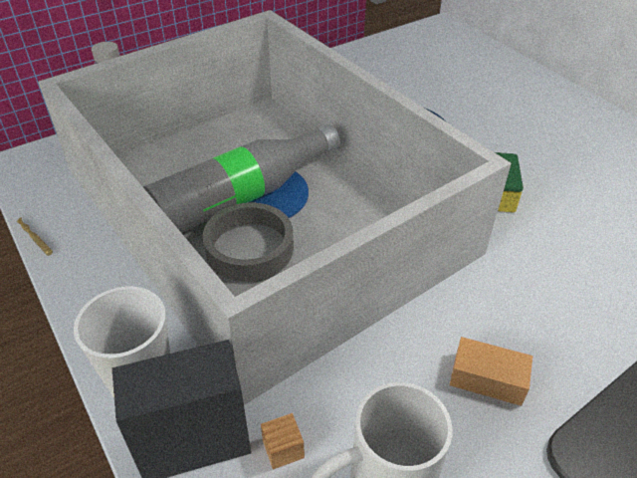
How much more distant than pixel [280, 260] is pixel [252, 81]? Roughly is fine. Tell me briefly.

Depth difference is 212 millimeters.

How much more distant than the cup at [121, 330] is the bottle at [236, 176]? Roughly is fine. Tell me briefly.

Depth difference is 150 millimeters.

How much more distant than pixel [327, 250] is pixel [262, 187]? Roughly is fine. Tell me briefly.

Depth difference is 185 millimeters.

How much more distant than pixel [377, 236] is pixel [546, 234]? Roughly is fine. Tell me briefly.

Depth difference is 175 millimeters.

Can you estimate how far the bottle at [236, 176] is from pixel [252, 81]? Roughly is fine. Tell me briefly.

roughly 228 millimeters

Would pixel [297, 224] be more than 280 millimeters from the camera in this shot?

yes

